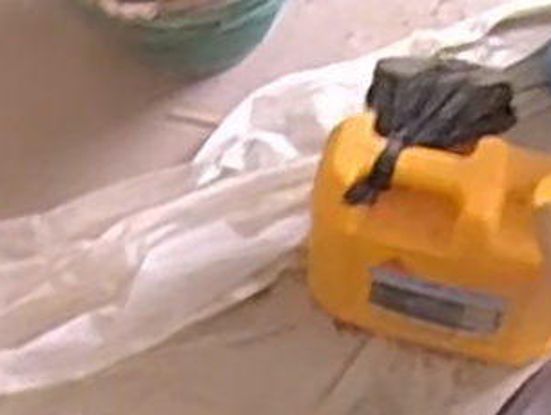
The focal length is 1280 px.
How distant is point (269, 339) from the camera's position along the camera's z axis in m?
1.172

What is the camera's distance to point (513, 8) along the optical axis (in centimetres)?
128.2

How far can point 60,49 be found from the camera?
1303 millimetres

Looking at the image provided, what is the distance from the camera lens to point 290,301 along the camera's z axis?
1.190m

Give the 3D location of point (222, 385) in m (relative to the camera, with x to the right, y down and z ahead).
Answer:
(-0.048, 0.159, 1.151)

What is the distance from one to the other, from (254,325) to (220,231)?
3.63 inches

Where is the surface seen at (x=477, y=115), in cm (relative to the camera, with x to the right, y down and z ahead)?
(15.5, -7.1, 99.8)

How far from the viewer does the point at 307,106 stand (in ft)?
4.119

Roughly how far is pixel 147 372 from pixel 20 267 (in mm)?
162

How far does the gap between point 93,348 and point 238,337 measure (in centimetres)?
13.3

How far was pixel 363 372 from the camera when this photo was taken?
1.169 metres

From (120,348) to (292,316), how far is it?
0.534ft

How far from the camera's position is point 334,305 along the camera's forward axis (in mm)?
1180

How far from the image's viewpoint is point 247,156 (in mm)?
1237

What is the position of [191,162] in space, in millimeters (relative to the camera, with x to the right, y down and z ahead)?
(-81, -43, 1224)

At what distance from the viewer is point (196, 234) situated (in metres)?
1.178
